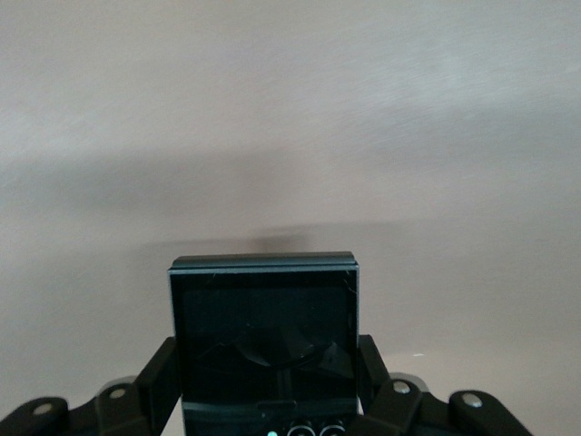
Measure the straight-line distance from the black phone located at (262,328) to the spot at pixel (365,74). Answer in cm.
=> The distance is about 13.0 centimeters.
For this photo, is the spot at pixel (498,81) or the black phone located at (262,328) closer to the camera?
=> The black phone located at (262,328), it seems.
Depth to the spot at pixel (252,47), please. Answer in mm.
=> The spot at pixel (252,47) sits about 169 millimeters away.
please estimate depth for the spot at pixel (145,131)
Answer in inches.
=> The spot at pixel (145,131) sits about 6.9 inches away.
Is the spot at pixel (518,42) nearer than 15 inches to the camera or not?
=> yes
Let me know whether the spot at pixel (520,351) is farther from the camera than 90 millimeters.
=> yes
